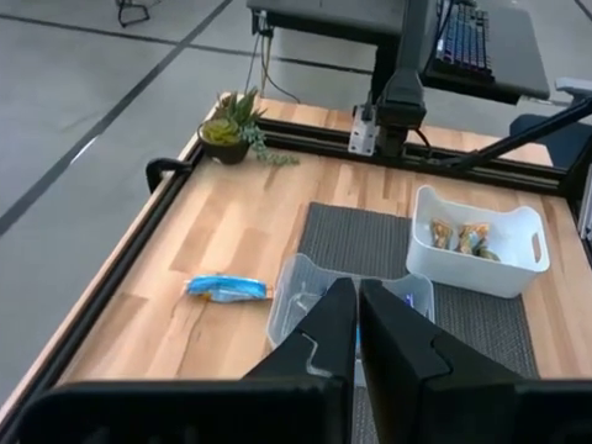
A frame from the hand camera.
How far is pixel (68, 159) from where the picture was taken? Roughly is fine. 210cm
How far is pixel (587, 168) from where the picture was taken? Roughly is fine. 70cm
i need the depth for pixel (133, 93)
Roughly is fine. 256cm
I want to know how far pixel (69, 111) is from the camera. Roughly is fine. 240cm
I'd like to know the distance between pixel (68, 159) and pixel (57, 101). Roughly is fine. 60cm
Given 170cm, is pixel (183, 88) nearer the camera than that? No
